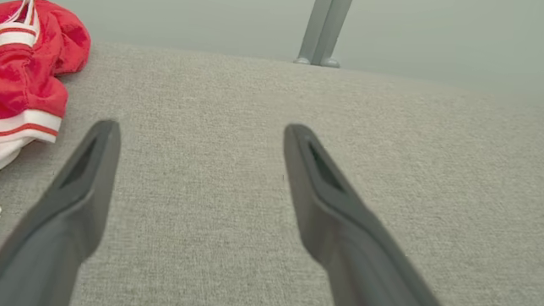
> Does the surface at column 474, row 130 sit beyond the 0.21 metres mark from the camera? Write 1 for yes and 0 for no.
1
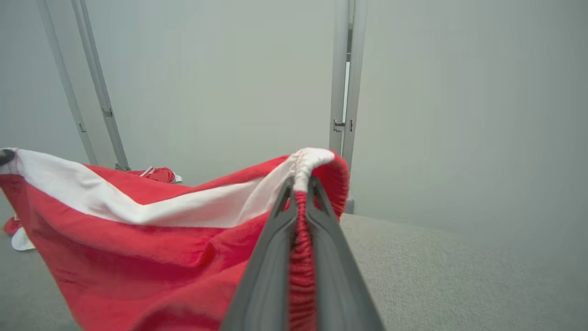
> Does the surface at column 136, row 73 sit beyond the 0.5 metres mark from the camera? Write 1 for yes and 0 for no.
1
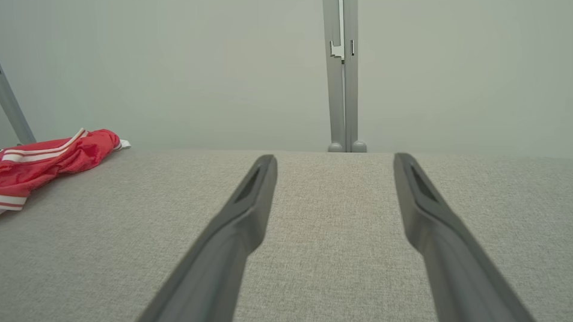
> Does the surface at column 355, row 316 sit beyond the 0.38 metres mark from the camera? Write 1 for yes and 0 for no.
0
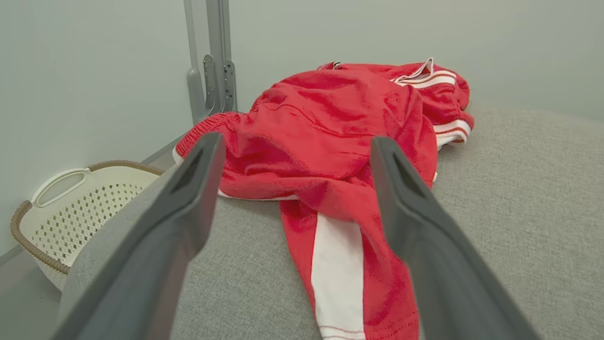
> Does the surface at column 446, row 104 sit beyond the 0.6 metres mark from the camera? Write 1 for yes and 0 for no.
0
